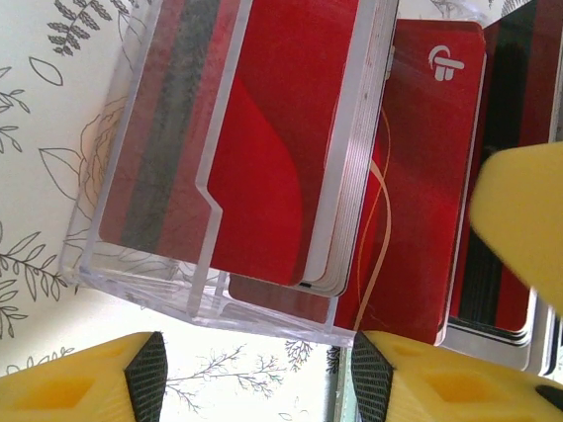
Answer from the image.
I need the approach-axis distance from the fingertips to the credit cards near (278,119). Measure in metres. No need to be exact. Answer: Approx. 0.02 m
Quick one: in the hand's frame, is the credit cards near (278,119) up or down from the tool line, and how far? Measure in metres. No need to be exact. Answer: 0.05 m up
